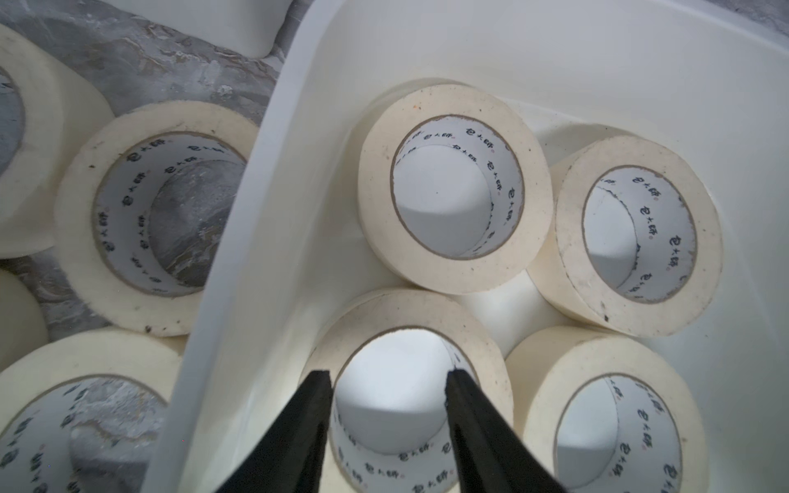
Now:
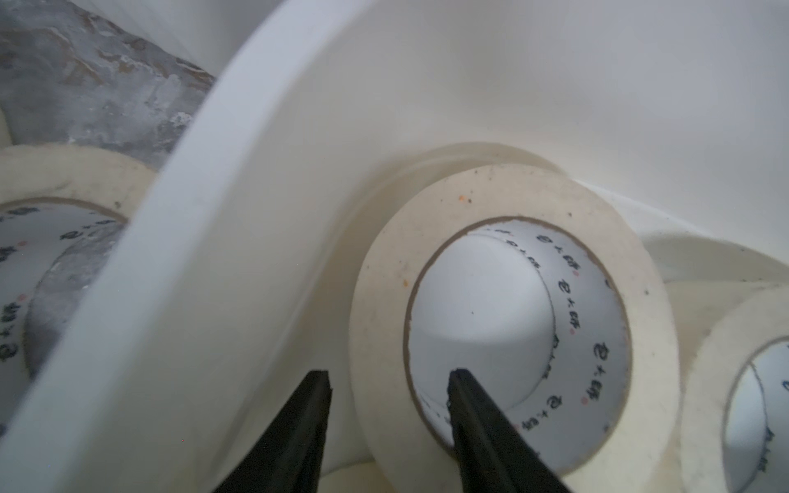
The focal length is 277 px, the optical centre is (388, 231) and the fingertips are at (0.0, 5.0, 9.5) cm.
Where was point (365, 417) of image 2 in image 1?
[375, 237]
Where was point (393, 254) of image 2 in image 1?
[378, 142]
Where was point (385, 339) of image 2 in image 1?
[380, 190]
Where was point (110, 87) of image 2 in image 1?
[173, 73]
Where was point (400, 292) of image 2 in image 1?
[385, 162]
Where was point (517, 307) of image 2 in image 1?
[466, 188]
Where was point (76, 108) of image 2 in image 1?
[153, 90]
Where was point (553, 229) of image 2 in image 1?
[471, 120]
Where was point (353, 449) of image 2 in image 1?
[376, 277]
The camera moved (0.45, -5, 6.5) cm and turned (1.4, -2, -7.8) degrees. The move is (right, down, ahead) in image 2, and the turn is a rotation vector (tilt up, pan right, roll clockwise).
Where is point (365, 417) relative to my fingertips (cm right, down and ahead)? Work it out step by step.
In image 1: (375, 237)
Lens distortion: small
Corrected for the turn = (375, 237) rotated by (-1.4, 2, 7.8) degrees = (383, 243)
Disparity in y = 243 - 417 = -174 px
Pixels from centre = 243 - 231 = 12 px
Depth = (focal length * move down - pixels from centre * move ahead) / disparity = (277 * (-5) - 12 * 6.5) / (-174) = (-1385 - 78) / (-174) = -1463 / (-174) = 8.4 cm
Right of the camera ≈ -0.7 cm
Down from the camera ≈ 5.3 cm
Offset = (right, down, depth) - fingertips = (-0.7, 5.3, 8.4) - (0.0, 5.0, 9.5) = (-0.7, 0.3, -1.1) cm
Between the fingers? yes
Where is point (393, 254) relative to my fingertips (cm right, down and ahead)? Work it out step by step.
In image 1: (378, 142)
Lens distortion: small, but non-square pixels can throw off triangulation
Depth ≈ 9.2 cm
Right of the camera = (x - centre x) * depth / focal length = (393 - 388) * 9.2 / 277 = 0.2 cm
Down from the camera = (y - centre y) * depth / focal length = (254 - 231) * 9.2 / 277 = 0.8 cm
Offset = (right, down, depth) - fingertips = (0.2, 0.8, 9.2) - (0.0, 5.0, 9.5) = (0.2, -4.2, -0.3) cm
Between the fingers? no
